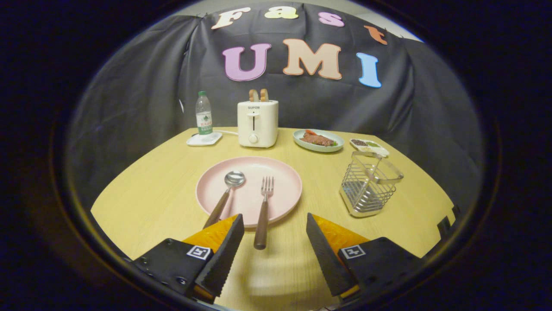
[INFO] closest to lens, pixel (349, 122) or pixel (181, 230): pixel (181, 230)
[INFO] pixel (181, 230) to pixel (349, 122) dist (centimetres): 96
[INFO] distance from pixel (283, 239) to pixel (324, 209) (centimetres): 10
[INFO] pixel (324, 209) camera distance (centimetres): 24
